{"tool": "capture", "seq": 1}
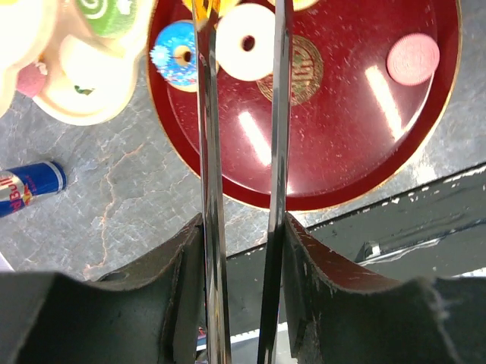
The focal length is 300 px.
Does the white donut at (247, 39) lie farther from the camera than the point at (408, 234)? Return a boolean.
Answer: false
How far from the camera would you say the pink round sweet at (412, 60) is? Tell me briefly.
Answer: About 0.278 m from the camera.
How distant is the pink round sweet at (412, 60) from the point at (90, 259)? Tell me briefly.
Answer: Estimated: 0.497 m.
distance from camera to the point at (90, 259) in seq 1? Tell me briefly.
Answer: Looks like 0.459 m.
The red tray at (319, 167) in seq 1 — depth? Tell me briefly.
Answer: It's about 0.335 m away.
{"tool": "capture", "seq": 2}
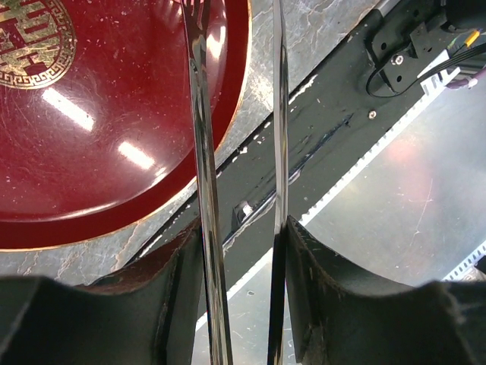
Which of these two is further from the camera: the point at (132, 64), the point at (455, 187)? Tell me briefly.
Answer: The more distant is the point at (455, 187).
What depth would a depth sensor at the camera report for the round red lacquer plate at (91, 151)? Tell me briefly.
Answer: 0.230 m from the camera.
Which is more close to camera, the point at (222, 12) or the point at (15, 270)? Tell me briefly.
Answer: The nearer one is the point at (222, 12).
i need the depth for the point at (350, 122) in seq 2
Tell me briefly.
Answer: The depth is 0.302 m.
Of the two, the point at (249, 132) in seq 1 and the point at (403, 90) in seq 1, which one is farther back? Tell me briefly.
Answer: I'd go with the point at (249, 132) in seq 1.
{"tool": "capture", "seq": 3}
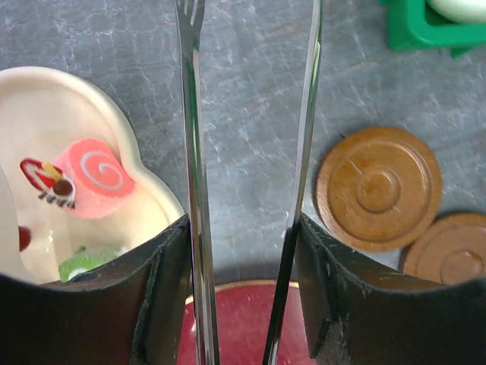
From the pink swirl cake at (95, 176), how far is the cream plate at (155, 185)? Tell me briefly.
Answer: Around 0.047 m, point to point.
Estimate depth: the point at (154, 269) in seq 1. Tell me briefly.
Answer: I'd say 0.081 m.
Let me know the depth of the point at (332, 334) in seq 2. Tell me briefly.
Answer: The camera is 0.063 m from the point at (332, 334) in seq 2.
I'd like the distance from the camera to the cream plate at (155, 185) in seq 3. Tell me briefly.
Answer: Maybe 0.252 m.
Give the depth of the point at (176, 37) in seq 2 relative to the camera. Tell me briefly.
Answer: The camera is 0.215 m from the point at (176, 37) in seq 2.
